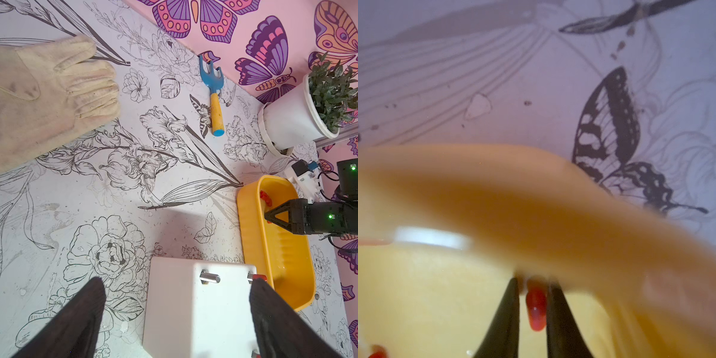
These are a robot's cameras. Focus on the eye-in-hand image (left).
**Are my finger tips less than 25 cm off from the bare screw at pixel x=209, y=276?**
yes

